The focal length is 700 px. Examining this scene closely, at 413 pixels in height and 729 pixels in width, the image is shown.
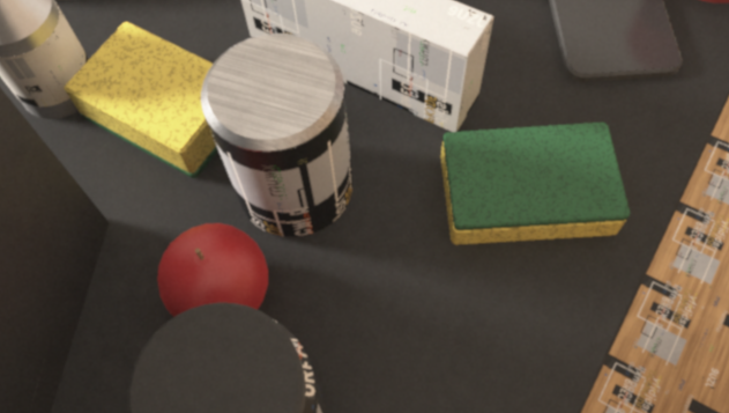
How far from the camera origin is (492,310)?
415mm

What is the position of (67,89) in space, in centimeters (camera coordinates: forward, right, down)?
(45.5, -19.5, -7.6)

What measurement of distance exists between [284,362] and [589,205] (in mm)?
211

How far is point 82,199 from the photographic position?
410 mm

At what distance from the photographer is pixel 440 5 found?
0.418 meters

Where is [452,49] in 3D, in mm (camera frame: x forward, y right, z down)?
(403, 50, -89)

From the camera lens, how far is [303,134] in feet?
1.134

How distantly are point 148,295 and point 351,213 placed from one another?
0.135 m

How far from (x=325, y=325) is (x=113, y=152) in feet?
0.628

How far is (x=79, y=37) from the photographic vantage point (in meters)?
0.520

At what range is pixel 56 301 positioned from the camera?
15.33 inches

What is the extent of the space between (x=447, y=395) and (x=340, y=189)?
0.433 ft

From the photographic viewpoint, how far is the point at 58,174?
379mm

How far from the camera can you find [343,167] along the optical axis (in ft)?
1.325
